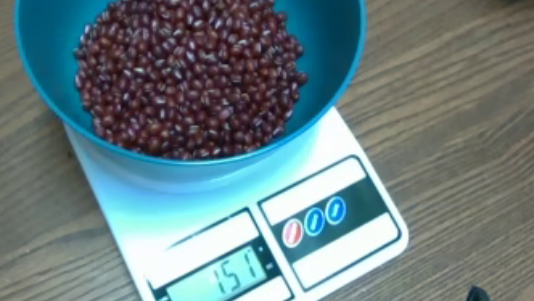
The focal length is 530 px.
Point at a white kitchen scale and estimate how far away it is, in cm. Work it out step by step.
Location: (243, 245)
Opposite edges: (121, 252), (358, 143)
Size in the image = sqrt((358 - 121)^2 + (252 - 143)^2) = 261 px
Physical size ≈ 15.2 cm
Depth = focal length * physical size / size in the image = 530 * 15.2 / 261 = 30.9 cm
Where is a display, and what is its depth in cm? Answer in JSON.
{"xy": [232, 274], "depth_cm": 28.5}
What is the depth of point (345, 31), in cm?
26.7
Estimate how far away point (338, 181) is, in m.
0.30
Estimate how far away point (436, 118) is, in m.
0.35
